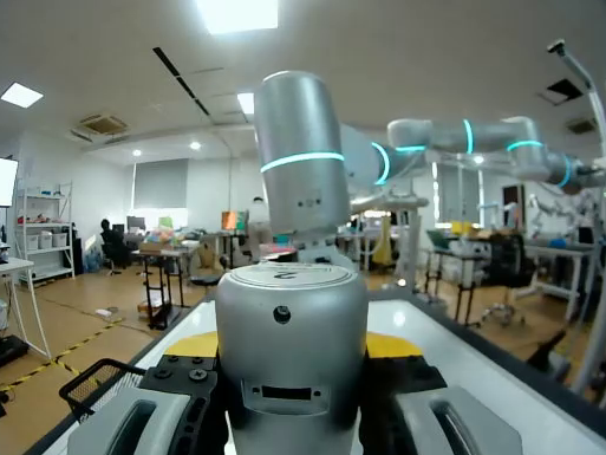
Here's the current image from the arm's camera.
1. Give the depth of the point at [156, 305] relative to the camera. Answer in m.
roughly 2.138 m
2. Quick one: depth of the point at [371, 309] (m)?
roughly 0.642 m
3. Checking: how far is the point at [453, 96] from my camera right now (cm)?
roughly 252.7 cm
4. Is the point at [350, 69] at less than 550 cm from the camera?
yes
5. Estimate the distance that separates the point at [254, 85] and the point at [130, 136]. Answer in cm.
roughly 275.4 cm
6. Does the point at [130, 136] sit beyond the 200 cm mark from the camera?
yes
